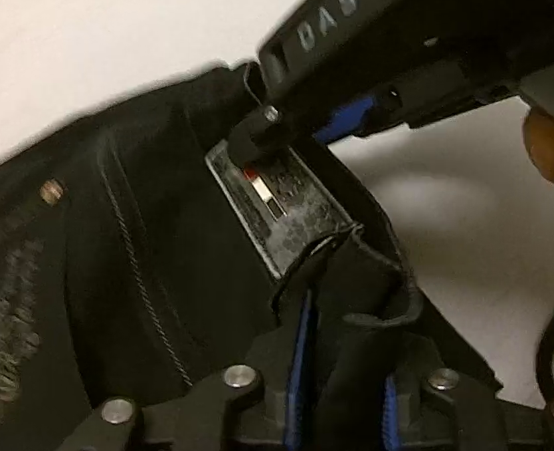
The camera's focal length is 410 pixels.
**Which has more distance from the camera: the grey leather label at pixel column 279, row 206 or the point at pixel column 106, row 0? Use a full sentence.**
Ranking the point at pixel column 106, row 0 and the grey leather label at pixel column 279, row 206 by depth, the farther comes out as the point at pixel column 106, row 0.

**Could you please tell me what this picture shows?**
Black gripper parts with blue accents are around a dark garment with visible stitching and a grey patterned rectangular piece, on a pale surface.

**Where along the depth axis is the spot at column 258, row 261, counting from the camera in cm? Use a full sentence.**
Seen from the camera, the spot at column 258, row 261 lies at a depth of 15.8 centimetres.

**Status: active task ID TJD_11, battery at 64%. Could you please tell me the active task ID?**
It's TJD_11.

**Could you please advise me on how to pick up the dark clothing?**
Grip a fold and lift gently.

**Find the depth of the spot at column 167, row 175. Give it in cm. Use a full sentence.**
The spot at column 167, row 175 appears at a camera distance of 17.5 centimetres.

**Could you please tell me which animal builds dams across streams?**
The beaver.

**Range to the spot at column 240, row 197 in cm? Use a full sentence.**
The depth of the spot at column 240, row 197 is 16.8 centimetres.

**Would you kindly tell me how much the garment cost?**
Sorry, the photo can't tell me that.

